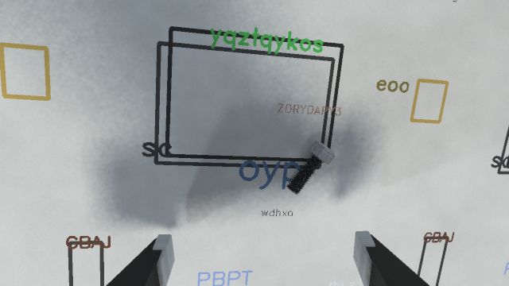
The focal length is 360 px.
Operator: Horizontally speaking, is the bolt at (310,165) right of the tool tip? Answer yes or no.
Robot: Yes.
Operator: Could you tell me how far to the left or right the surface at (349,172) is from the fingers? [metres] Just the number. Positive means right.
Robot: 0.048
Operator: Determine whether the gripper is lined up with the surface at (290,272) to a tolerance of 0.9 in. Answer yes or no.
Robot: No.
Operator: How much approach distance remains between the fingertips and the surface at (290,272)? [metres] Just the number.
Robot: 0.026
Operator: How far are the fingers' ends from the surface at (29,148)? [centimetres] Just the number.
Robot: 11.6
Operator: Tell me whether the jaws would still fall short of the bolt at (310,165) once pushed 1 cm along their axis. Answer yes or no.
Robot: Yes.
